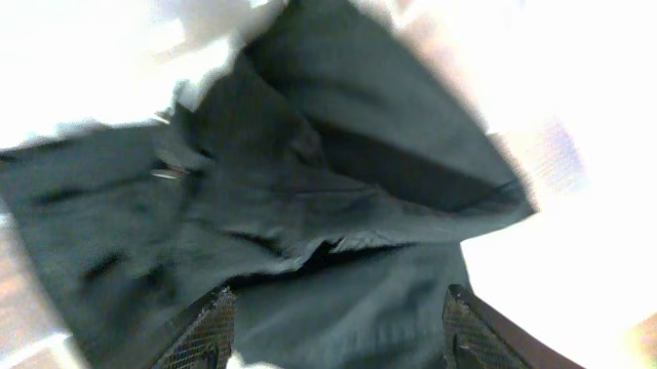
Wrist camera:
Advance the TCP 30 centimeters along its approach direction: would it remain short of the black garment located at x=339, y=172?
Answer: nope
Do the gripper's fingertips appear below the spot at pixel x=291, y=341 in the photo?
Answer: nope
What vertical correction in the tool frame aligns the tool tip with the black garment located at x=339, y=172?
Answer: 4.0 centimeters down
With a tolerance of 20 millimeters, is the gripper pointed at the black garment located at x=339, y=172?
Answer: nope
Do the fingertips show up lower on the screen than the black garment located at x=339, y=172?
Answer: yep
